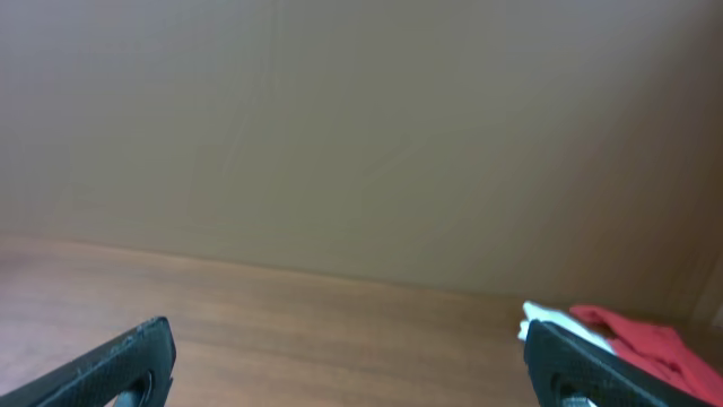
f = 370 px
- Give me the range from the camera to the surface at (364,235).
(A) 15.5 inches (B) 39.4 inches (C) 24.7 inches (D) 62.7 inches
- (C) 24.7 inches
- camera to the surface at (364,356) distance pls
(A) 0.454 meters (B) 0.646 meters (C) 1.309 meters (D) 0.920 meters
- (A) 0.454 meters
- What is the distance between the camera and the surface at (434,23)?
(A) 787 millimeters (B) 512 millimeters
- (B) 512 millimeters
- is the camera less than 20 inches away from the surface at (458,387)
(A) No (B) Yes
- (B) Yes
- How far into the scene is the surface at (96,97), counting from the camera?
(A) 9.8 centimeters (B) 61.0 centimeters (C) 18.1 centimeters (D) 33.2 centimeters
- (B) 61.0 centimeters
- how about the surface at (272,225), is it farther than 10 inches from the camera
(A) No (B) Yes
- (B) Yes
